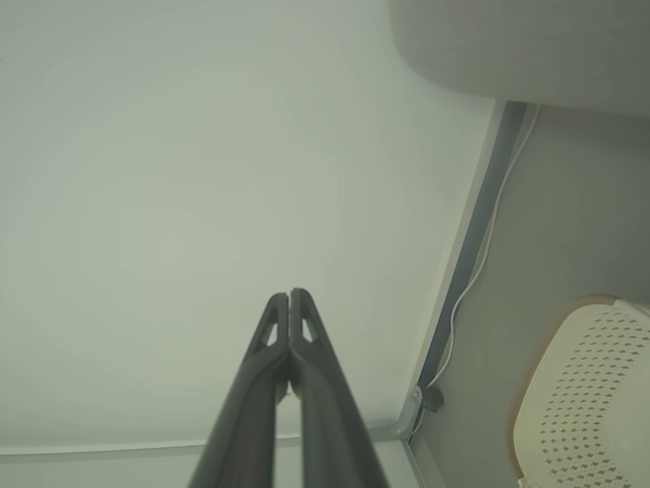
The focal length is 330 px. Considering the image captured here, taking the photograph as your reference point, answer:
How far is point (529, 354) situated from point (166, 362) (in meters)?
0.78

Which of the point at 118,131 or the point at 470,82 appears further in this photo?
the point at 118,131

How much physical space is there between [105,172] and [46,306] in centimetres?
33.2

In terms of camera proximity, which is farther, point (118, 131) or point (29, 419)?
point (29, 419)

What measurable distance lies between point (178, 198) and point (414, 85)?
0.47m

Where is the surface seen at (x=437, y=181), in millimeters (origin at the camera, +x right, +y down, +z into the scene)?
(223, -124, 716)

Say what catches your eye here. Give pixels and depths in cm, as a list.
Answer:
- basket [613, 392]: 46.4 cm

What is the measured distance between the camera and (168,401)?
81.2 centimetres

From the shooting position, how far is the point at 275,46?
1.782 ft

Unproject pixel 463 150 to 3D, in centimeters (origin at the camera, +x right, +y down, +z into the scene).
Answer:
(26.6, -18.2, 69.9)

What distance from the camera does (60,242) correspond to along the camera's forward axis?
1.910ft

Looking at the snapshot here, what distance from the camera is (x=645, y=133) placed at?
0.47m

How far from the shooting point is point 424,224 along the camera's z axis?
0.75 m

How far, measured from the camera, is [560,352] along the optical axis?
0.43 m

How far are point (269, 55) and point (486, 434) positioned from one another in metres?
0.88

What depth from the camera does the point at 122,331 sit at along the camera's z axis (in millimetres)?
694

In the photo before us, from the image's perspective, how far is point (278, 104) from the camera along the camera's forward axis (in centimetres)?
58.1

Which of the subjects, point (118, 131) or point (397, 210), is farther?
point (397, 210)
